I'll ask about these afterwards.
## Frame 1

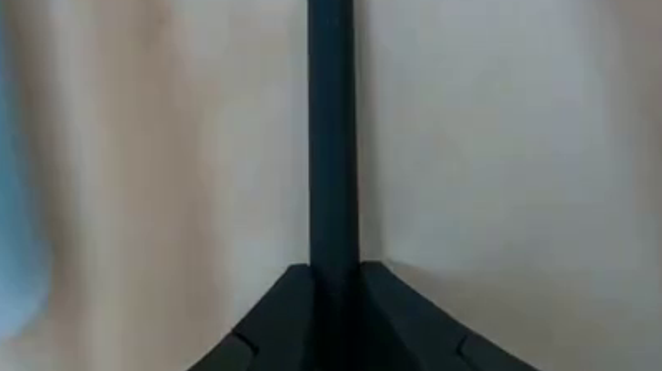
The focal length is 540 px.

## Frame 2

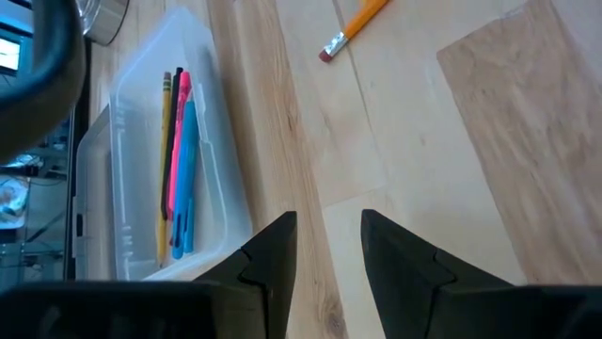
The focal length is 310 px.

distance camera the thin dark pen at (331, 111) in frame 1 approximately 0.108 meters
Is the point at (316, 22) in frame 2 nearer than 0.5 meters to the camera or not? yes
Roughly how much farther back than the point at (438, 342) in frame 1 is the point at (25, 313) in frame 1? approximately 0.065 meters
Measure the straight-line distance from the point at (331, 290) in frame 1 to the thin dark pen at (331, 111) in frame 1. approximately 0.035 meters
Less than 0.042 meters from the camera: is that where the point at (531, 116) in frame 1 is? no
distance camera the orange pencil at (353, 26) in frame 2 approximately 0.180 meters
